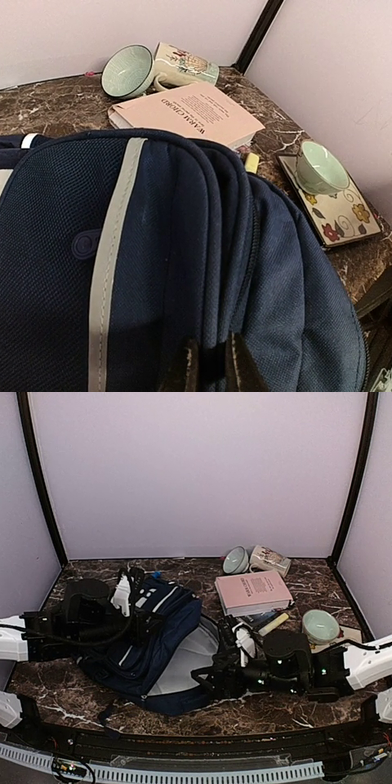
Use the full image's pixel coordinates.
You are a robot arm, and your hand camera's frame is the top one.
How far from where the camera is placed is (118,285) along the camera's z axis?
0.346 feet

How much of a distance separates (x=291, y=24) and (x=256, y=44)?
135 millimetres

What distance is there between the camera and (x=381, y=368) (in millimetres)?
315

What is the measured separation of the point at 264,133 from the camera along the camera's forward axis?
1.954 feet

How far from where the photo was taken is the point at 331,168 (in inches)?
19.65

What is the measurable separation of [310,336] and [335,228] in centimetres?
41.8

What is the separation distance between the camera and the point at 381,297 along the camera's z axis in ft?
0.576

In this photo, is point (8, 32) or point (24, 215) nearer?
point (24, 215)

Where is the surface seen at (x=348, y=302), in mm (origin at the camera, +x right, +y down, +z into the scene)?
(71, 50, 111)

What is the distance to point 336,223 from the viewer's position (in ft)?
1.568

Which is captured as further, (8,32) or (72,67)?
(72,67)

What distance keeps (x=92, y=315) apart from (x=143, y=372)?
0.030 meters

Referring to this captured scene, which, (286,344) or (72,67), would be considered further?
(72,67)

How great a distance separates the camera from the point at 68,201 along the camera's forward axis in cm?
12.7

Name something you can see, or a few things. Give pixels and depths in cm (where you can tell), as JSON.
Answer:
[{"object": "cup", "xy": [317, 167]}, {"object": "student bag", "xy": [197, 245], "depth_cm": 9.7}]

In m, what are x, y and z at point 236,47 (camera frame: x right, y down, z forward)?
(0.120, -0.455, 0.768)

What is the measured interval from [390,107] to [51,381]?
2.498ft

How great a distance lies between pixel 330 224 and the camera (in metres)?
0.467
